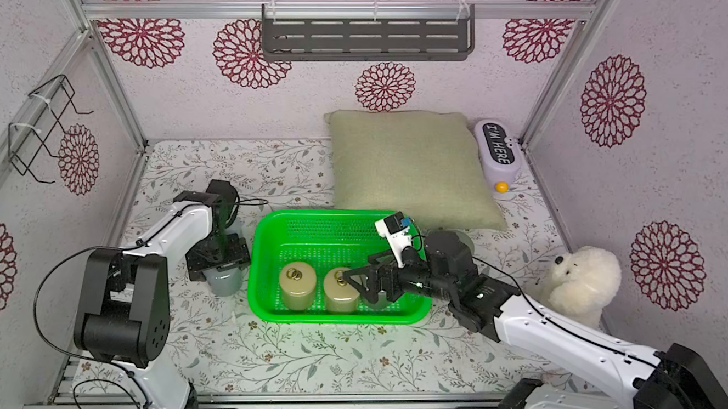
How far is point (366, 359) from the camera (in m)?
0.842
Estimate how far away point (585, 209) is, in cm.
103.0
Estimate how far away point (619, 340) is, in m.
0.482
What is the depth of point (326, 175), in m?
1.153
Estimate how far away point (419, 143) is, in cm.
105.8
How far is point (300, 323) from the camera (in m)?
0.890
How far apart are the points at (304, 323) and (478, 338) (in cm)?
37.2
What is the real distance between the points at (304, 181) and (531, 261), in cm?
60.9
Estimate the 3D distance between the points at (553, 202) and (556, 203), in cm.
0.9
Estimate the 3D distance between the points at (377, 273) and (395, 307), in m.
0.268
